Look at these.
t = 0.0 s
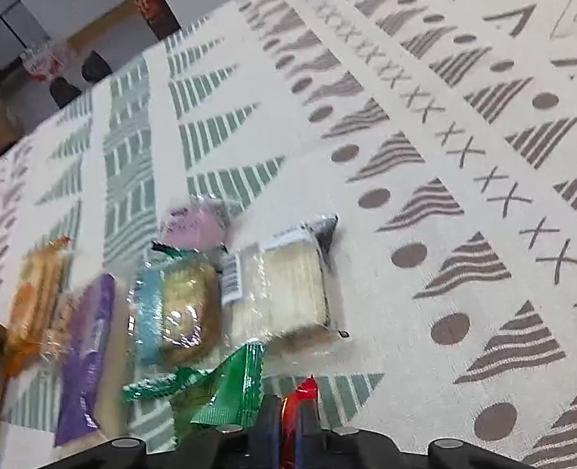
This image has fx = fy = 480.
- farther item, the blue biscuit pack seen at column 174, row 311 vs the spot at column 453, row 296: the blue biscuit pack seen at column 174, row 311
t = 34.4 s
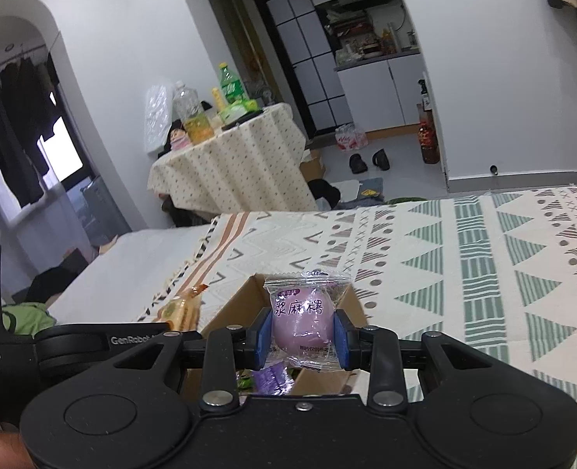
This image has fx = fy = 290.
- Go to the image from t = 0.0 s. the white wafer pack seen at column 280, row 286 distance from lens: 221 mm
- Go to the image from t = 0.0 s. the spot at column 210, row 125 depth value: 386 mm
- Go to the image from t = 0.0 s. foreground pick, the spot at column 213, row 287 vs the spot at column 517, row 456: the spot at column 517, row 456
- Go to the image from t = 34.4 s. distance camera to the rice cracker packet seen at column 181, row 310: 234 mm
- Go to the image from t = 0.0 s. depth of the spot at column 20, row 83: 2561 mm
